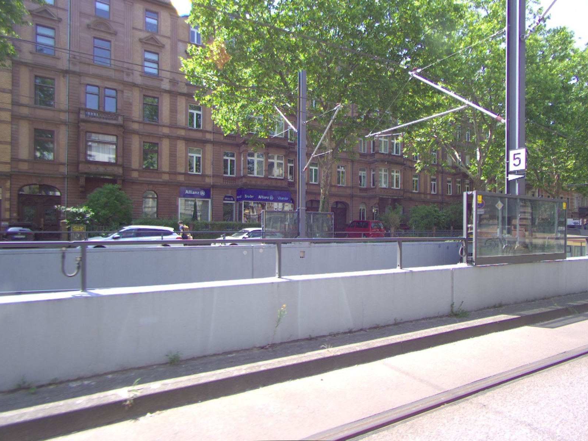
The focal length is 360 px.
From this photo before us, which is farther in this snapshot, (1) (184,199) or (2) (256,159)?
(2) (256,159)

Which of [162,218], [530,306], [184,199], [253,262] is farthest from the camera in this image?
[184,199]

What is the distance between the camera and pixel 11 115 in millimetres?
25210

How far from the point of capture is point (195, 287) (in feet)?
38.0

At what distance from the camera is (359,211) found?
4075 cm

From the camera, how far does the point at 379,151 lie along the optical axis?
133ft

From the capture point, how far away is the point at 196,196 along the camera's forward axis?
3151 centimetres

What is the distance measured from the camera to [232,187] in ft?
108

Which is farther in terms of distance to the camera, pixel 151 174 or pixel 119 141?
pixel 151 174

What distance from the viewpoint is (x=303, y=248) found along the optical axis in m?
13.6

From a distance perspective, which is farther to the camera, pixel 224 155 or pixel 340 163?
pixel 340 163

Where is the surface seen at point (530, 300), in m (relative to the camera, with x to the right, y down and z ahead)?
(4.39, 1.42, 6.64)

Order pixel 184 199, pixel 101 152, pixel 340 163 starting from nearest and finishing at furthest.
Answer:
pixel 101 152, pixel 184 199, pixel 340 163

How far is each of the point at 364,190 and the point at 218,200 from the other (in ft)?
56.0

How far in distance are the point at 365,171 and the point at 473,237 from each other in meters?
35.9

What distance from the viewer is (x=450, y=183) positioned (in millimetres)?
48495

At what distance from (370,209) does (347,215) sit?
3.53 m

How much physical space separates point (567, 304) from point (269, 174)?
2887 cm

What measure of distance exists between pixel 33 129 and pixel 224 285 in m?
23.0

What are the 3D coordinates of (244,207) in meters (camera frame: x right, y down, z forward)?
(-5.41, -1.34, 39.52)

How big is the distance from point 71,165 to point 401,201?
34.0m

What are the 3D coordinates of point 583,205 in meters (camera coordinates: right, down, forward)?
(53.40, -2.58, 65.79)

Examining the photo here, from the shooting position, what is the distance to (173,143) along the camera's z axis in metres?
30.5
